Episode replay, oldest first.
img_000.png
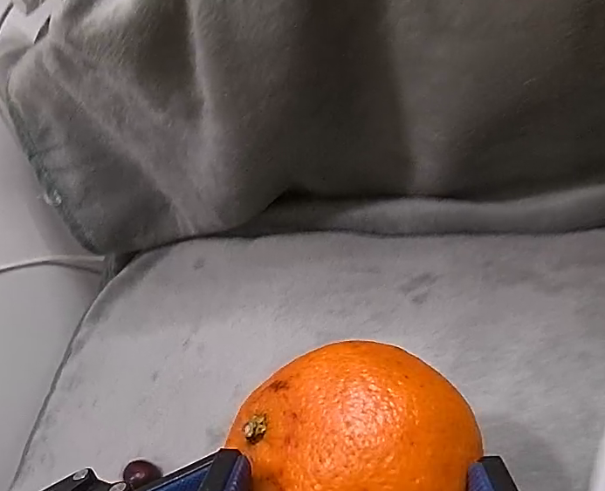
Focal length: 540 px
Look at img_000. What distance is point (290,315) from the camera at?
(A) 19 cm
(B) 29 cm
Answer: (B) 29 cm
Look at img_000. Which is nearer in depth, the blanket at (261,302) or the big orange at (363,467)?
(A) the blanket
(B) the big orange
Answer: (B) the big orange
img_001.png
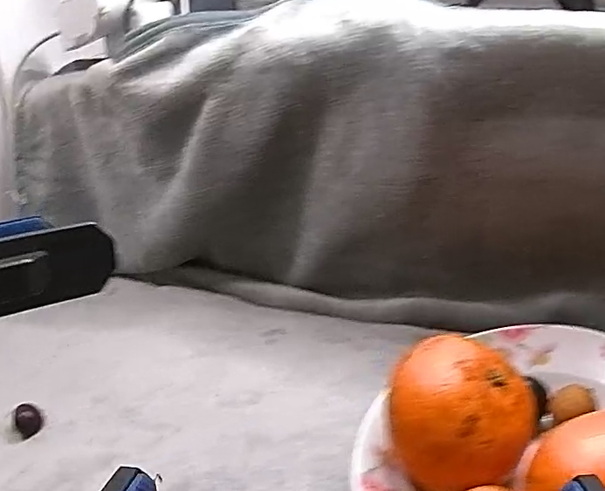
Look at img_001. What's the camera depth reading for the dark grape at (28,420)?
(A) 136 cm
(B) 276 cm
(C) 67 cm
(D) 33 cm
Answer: (D) 33 cm
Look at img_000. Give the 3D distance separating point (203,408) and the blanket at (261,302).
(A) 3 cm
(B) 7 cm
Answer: (B) 7 cm
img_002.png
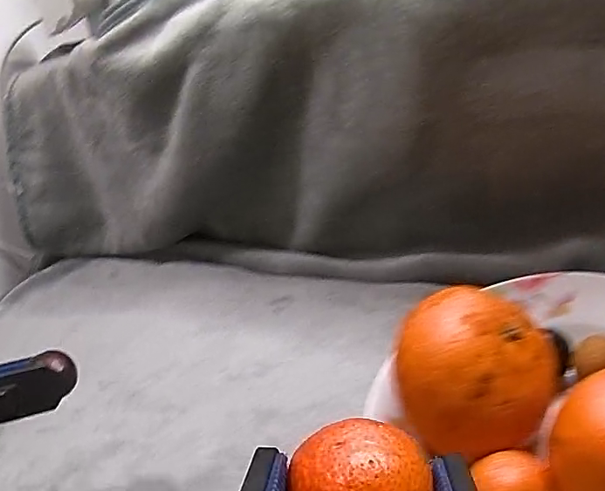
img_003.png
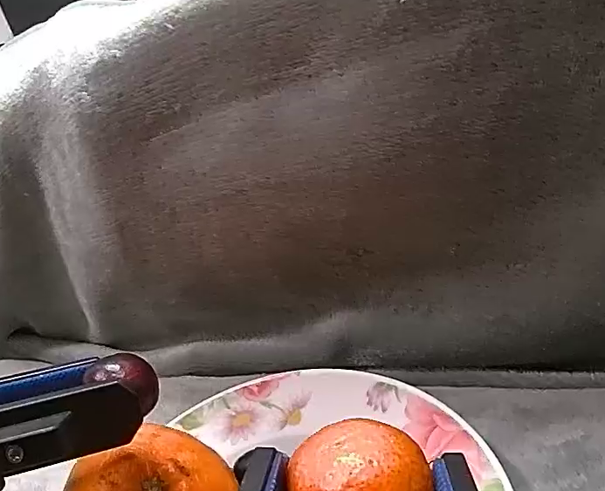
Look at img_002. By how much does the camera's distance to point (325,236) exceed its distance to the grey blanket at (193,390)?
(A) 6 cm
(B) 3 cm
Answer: (A) 6 cm
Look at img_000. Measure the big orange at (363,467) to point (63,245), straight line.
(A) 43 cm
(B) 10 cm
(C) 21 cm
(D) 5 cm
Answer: (A) 43 cm
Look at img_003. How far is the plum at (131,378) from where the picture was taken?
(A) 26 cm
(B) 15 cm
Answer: (B) 15 cm
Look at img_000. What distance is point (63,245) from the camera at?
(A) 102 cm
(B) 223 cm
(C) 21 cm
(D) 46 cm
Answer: (D) 46 cm
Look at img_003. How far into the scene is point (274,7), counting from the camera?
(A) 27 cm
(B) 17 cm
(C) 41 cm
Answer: (B) 17 cm
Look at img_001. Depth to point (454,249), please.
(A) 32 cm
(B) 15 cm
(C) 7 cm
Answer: (A) 32 cm
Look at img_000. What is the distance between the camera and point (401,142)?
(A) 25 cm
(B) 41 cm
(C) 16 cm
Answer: (A) 25 cm
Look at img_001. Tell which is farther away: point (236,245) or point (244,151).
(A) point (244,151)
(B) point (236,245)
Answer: (B) point (236,245)
